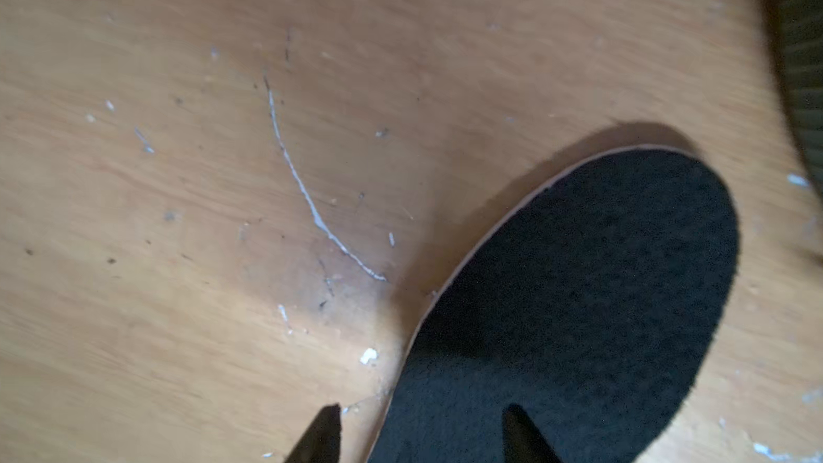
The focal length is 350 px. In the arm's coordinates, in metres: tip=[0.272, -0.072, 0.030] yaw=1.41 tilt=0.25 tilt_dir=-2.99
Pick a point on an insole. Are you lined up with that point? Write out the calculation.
Insole: pixel (570, 324)
Spot straight below the gripper: (415, 368)
Gap right in the picture ≈ 0.047 m
Gap up in the picture ≈ 0.019 m
Picture right, in the arm's axes = (cos(yaw), sin(yaw)) = (cos(1.41), sin(1.41)) = (0.160, 0.987)
Picture up, in the arm's axes = (-sin(yaw), cos(yaw)) = (-0.987, 0.160)
Move = gap right × picture right + gap up × picture up = 0.047 × (0.160, 0.987) + 0.019 × (-0.987, 0.160) = (-0.011, 0.049) m
Goal = tip + move = (0.272, -0.072) + (-0.011, 0.049) = (0.261, -0.023) m
Distance to move = √((-0.011)² + 0.049²) = 0.050 m
Lined up (within 0.02 m)? 0.050 ≥ 0.02, so no
